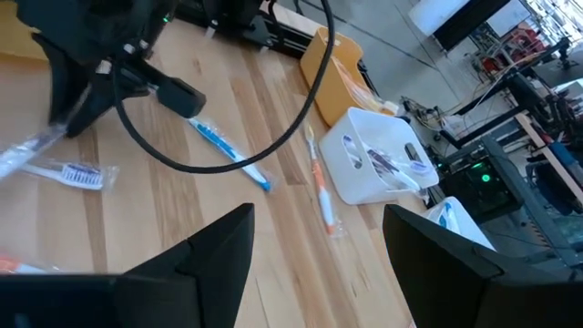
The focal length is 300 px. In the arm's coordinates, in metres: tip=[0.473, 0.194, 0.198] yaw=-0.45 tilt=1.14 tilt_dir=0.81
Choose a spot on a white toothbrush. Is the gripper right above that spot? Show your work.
White toothbrush: pixel (77, 176)
Where the gripper would land: (163, 320)
Gap right in the image ≈ -0.102 m
Gap up in the image ≈ 0.094 m
Image right, in the arm's axes = (cos(yaw), sin(yaw)) = (cos(-0.45), sin(-0.45)) = (0.900, -0.435)
Image up, in the arm's axes = (-sin(yaw), cos(yaw)) = (0.435, 0.900)
Move = gap right × image right + gap up × image up = -0.102 × (0.900, -0.435) + 0.094 × (0.435, 0.900) = (-0.051, 0.129) m
New position = tip + move = (0.473, 0.194) + (-0.051, 0.129) = (0.422, 0.323) m
Length of the move = √((-0.051)² + 0.129²) = 0.139 m
Lined up (within 0.02 m)? 0.139 ≥ 0.02, so no
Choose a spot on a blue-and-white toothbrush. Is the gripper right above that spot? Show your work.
Blue-and-white toothbrush: pixel (205, 130)
Where the gripper would land: (163, 320)
Gap right in the image ≈ -0.008 m, ignoring height (the point only appears right of the landing spot because of the viewpoint)
Gap up in the image ≈ 0.208 m
Image right, in the arm's axes = (cos(yaw), sin(yaw)) = (cos(-0.45), sin(-0.45)) = (0.900, -0.435)
Image up, in the arm's axes = (-sin(yaw), cos(yaw)) = (0.435, 0.900)
Move = gap right × image right + gap up × image up = -0.008 × (0.900, -0.435) + 0.208 × (0.435, 0.900) = (0.083, 0.191) m
New position = tip + move = (0.473, 0.194) + (0.083, 0.191) = (0.556, 0.385) m
Length of the move = √(0.083² + 0.191²) = 0.208 m
Lined up (within 0.02 m)? 0.208 ≥ 0.02, so no
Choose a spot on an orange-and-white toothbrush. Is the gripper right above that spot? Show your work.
Orange-and-white toothbrush: pixel (324, 199)
Where the gripper would land: (163, 320)
Gap right in the image ≈ 0.179 m
Gap up in the image ≈ 0.179 m
Image right, in the arm's axes = (cos(yaw), sin(yaw)) = (cos(-0.45), sin(-0.45)) = (0.900, -0.435)
Image up, in the arm's axes = (-sin(yaw), cos(yaw)) = (0.435, 0.900)
Move = gap right × image right + gap up × image up = 0.179 × (0.900, -0.435) + 0.179 × (0.435, 0.900) = (0.239, 0.083) m
New position = tip + move = (0.473, 0.194) + (0.239, 0.083) = (0.712, 0.277) m
Length of the move = √(0.239² + 0.083²) = 0.253 m
Lined up (within 0.02 m)? 0.253 ≥ 0.02, so no
